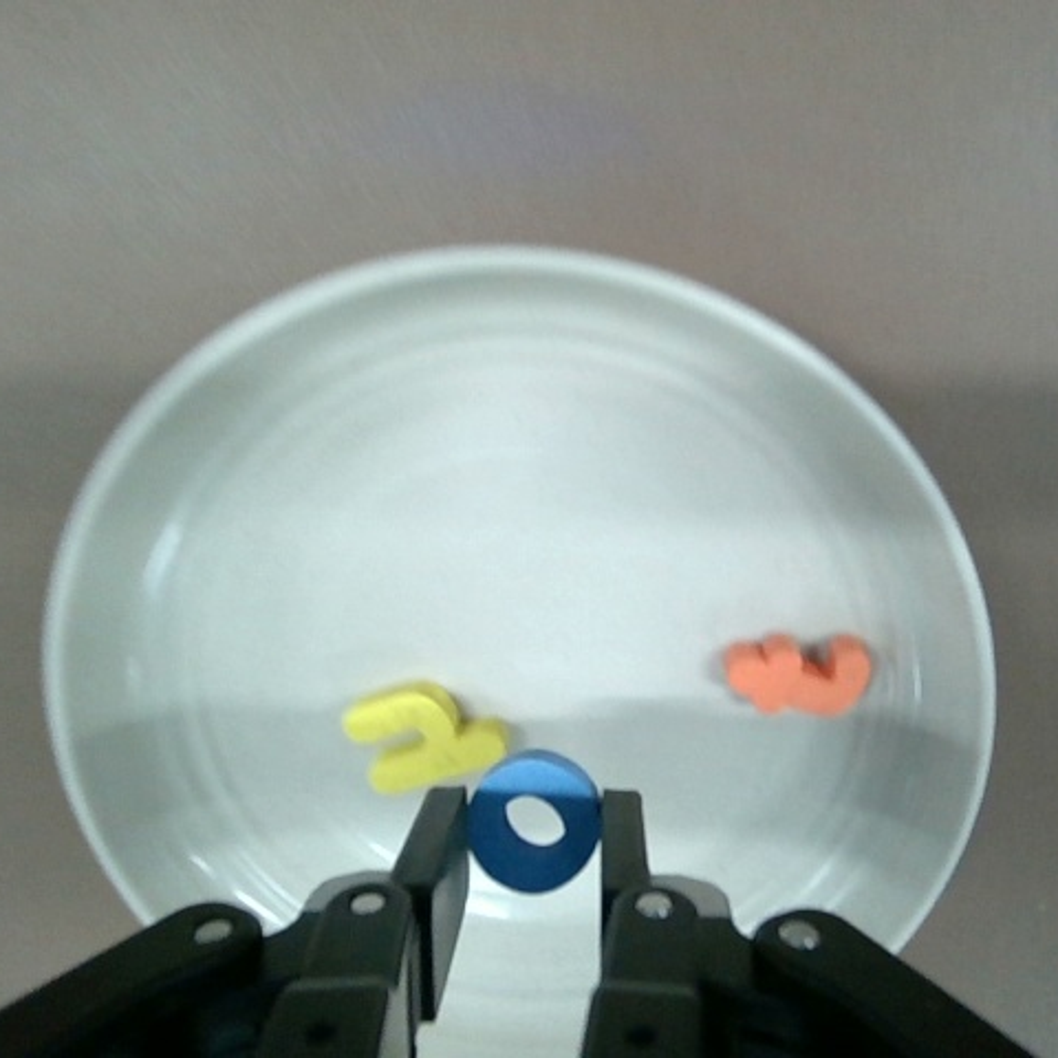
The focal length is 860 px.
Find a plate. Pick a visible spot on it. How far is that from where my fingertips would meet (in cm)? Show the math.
Where the fingertips would meet: at (537, 842), depth ≈ 16.4 cm
Plate: at (512, 474), depth ≈ 18.4 cm
Forward = object depth − fingertip depth = 18.4 − 16.4 = 2.0 cm
Right of the fingertips ≈ -0.7 cm
Down from the fingertips ≈ -7.2 cm
Total distance = √(forward² + right² + down²) = √(2.0² + (-0.7)² + (-7.2)²) = 7.5 cm
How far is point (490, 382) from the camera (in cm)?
17.5
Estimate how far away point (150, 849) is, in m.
0.197
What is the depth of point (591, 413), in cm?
17.8
